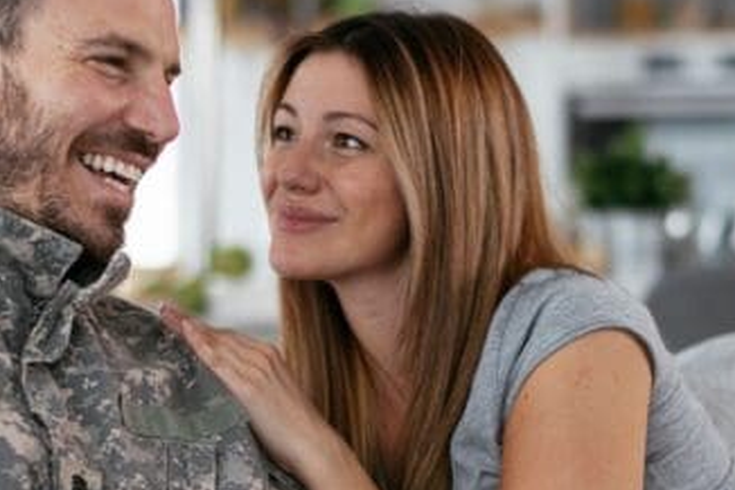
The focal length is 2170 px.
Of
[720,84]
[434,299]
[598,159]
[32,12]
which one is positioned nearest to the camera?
[32,12]

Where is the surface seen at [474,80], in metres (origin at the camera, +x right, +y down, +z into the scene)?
(0.11, -0.16, 2.15)

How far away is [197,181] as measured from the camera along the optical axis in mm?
8442

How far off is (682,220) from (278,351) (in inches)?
119

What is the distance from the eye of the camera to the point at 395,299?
2.21m

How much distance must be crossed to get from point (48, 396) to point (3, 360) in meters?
0.05

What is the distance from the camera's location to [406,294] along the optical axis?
2188mm

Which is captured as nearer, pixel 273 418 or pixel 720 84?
pixel 273 418

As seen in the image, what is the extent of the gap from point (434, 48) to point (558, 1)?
5.85 meters

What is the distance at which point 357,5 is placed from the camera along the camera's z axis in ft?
27.5

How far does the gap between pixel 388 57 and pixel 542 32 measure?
19.9 feet

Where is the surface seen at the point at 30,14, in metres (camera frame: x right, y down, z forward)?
(-0.28, -0.19, 1.80)

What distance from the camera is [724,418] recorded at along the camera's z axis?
8.04 feet

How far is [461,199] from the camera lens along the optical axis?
2.13 meters

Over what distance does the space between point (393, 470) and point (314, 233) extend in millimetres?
250

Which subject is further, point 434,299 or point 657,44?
point 657,44

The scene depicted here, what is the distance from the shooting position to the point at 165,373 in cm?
186

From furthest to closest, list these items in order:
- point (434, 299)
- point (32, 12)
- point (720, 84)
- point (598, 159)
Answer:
1. point (720, 84)
2. point (598, 159)
3. point (434, 299)
4. point (32, 12)

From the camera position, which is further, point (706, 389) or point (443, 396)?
point (706, 389)

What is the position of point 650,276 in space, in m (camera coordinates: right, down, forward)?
(0.64, 0.07, 4.89)

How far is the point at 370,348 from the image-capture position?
7.33 feet

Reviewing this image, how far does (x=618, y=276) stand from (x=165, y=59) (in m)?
3.16

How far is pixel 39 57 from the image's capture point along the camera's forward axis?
179 cm
